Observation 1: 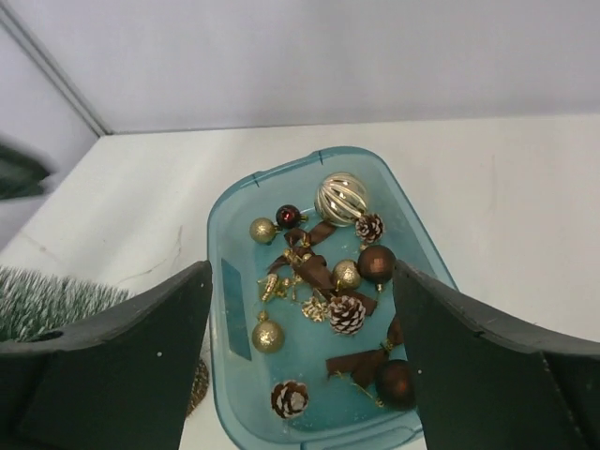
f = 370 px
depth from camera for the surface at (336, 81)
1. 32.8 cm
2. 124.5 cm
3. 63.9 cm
3

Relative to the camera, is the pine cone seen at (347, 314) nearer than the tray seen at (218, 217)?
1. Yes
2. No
1

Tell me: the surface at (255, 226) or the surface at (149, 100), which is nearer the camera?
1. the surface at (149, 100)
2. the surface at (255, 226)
2

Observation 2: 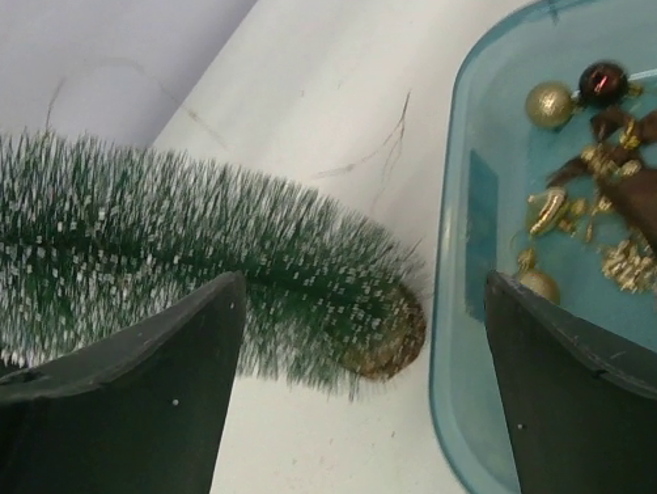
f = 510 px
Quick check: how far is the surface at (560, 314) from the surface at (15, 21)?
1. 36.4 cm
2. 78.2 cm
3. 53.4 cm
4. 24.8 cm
2

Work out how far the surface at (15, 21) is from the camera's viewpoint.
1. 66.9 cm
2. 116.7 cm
1

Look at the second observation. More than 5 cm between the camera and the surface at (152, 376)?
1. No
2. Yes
2

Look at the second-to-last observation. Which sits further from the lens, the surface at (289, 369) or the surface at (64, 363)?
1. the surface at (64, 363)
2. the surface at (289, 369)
2

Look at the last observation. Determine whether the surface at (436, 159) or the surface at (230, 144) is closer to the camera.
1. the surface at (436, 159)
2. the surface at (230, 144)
1

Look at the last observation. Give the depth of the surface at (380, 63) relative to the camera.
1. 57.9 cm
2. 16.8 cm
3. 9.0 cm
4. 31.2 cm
1

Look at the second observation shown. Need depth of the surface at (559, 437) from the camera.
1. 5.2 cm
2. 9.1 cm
2

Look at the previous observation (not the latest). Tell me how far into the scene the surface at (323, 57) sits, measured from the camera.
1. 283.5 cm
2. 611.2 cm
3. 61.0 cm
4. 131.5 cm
3

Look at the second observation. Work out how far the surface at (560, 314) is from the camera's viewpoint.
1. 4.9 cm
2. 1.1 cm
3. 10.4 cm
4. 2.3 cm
3

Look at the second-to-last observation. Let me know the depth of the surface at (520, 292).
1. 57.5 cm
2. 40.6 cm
2

